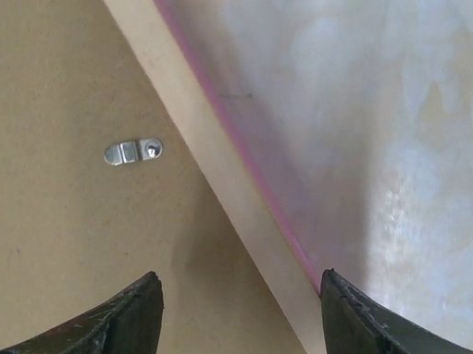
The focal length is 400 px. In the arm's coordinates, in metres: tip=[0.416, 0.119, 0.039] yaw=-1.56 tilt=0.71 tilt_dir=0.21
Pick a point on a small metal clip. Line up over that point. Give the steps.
Small metal clip: at (129, 152)
Where the gripper would land: (249, 265)
Gap right in the picture ≈ -0.050 m
Gap up in the picture ≈ 0.047 m
Picture right, in the arm's axes = (cos(yaw), sin(yaw)) = (cos(-1.56), sin(-1.56)) = (0.011, -1.000)
Picture up, in the arm's axes = (-sin(yaw), cos(yaw)) = (1.000, 0.011)
Move = gap right × picture right + gap up × picture up = -0.050 × (0.011, -1.000) + 0.047 × (1.000, 0.011) = (0.046, 0.051) m
Target = tip + move = (0.416, 0.119) + (0.046, 0.051) = (0.462, 0.170) m
Distance to move = √(0.046² + 0.051²) = 0.069 m
Already lined up (within 0.02 m)? 0.069 ≥ 0.02, so no
